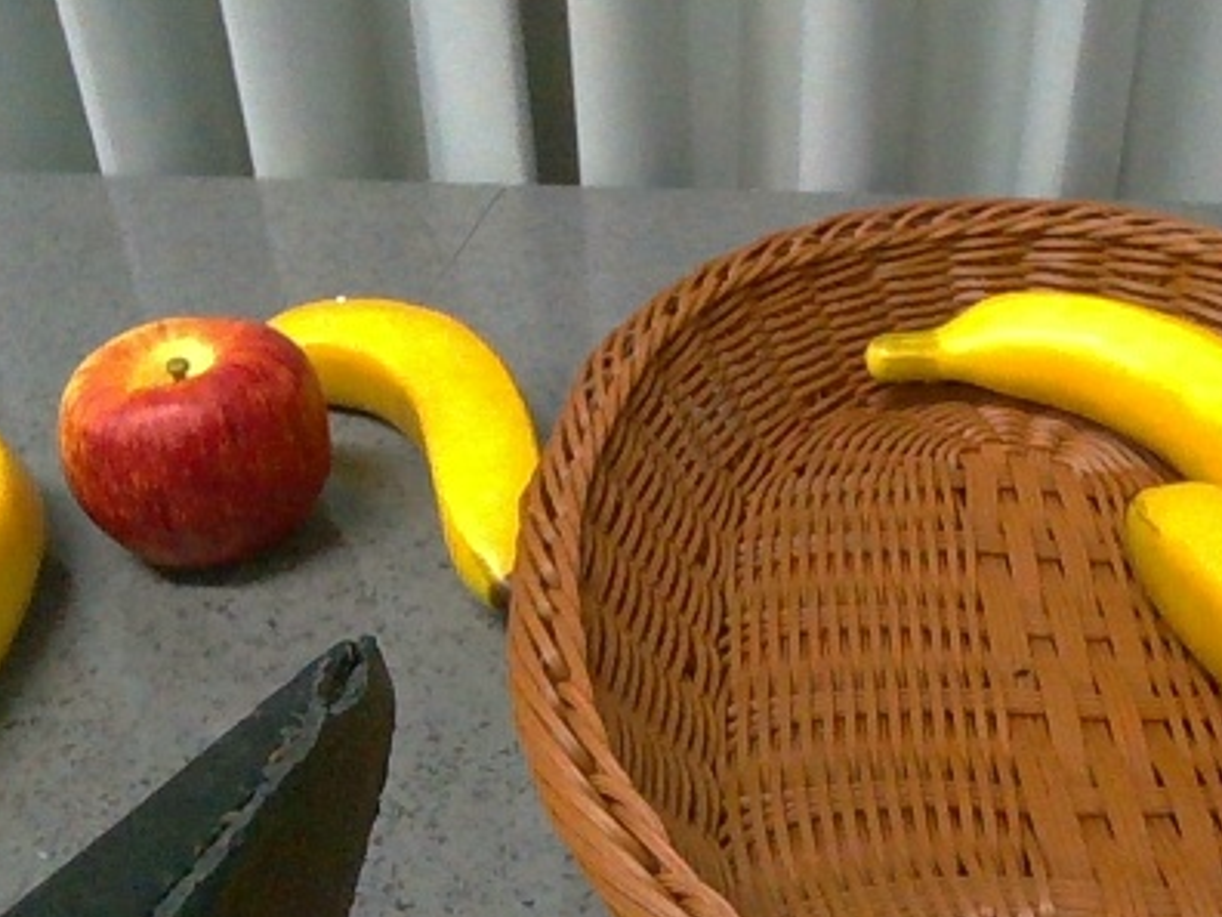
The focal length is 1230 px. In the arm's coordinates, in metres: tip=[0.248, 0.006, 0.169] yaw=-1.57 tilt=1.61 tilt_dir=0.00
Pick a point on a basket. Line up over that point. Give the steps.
Basket: pixel (884, 761)
Where the gripper would land: below the picture
Gap right in the picture ~ 0.019 m
Gap up in the picture ~ 0.131 m
Picture right, in the arm's axes = (cos(yaw), sin(yaw)) = (cos(-1.57), sin(-1.57)) = (0.001, -1.000)
Picture up, in the arm's axes = (-sin(yaw), cos(yaw)) = (1.000, 0.001)
Move = gap right * picture right + gap up * picture up = 0.019 * (0.001, -1.000) + 0.131 * (1.000, 0.001) = (0.131, -0.019) m
New position = tip + move = (0.248, 0.006) + (0.131, -0.019) = (0.379, -0.013) m
Distance to move = sqrt(0.131**2 + (-0.019)**2) = 0.132 m
Lined up before the move (within 0.02 m)? 0.132 >= 0.02, so no
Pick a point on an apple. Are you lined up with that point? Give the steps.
Apple: pixel (189, 418)
Where the gripper would land: below the picture
Gap right in the picture ~ -0.160 m
Gap up in the picture ~ 0.207 m
Picture right, in the arm's axes = (cos(yaw), sin(yaw)) = (cos(-1.57), sin(-1.57)) = (0.001, -1.000)
Picture up, in the arm's axes = (-sin(yaw), cos(yaw)) = (1.000, 0.001)
Move = gap right * picture right + gap up * picture up = -0.160 * (0.001, -1.000) + 0.207 * (1.000, 0.001) = (0.207, 0.160) m
New position = tip + move = (0.248, 0.006) + (0.207, 0.160) = (0.455, 0.166) m
Distance to move = sqrt(0.207**2 + 0.160**2) = 0.262 m
Lined up (within 0.02 m)? 0.262 >= 0.02, so no
